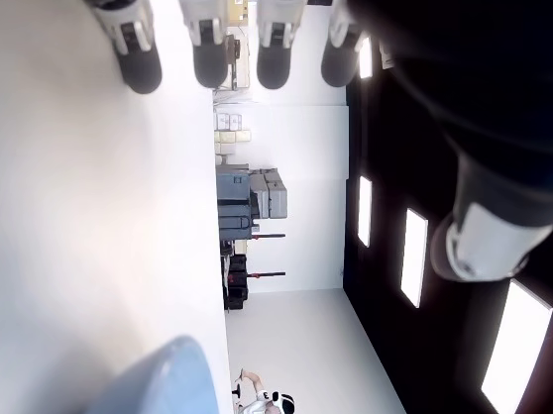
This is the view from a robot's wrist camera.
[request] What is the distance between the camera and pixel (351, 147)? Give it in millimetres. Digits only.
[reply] 4654
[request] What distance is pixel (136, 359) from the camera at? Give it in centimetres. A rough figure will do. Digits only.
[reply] 13
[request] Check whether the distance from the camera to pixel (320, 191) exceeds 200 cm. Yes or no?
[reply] yes
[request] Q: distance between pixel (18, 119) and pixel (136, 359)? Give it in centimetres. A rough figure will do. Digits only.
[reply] 9
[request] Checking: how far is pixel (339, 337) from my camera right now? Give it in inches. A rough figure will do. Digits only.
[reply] 179
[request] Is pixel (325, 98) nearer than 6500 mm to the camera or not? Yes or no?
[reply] yes
